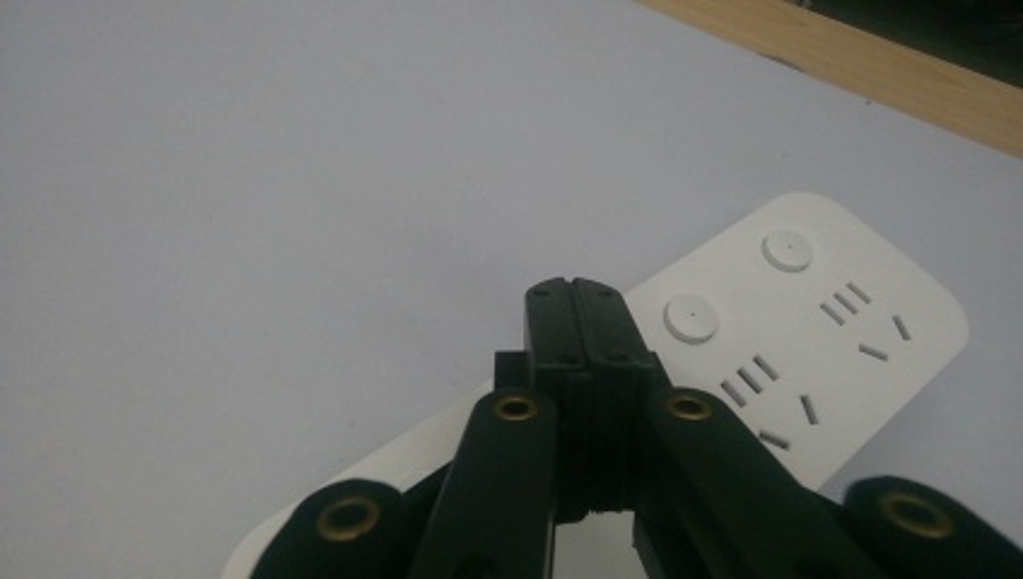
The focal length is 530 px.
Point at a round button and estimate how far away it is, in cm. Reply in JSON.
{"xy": [691, 317], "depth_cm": 14.2}
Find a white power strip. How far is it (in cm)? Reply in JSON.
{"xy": [797, 322], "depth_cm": 14.5}
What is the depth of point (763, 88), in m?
0.25
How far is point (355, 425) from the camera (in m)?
0.15
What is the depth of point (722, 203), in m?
0.21
